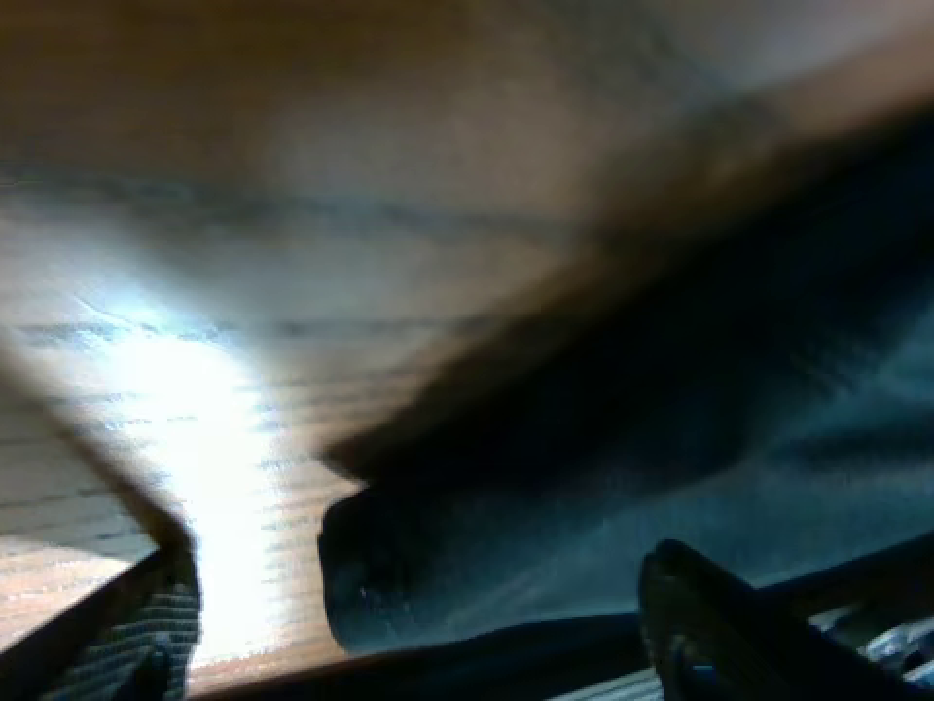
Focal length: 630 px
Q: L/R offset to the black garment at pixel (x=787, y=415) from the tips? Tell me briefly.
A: 2.2in right or so.
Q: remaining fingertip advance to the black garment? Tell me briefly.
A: 0.3in along the approach axis.
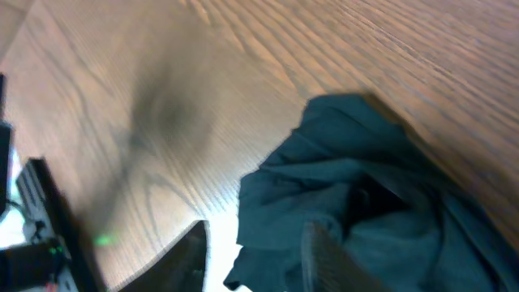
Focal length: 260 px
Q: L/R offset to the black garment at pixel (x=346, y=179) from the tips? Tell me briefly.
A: 2.9in right or so.
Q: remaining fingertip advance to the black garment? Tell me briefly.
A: 4.6in along the approach axis.
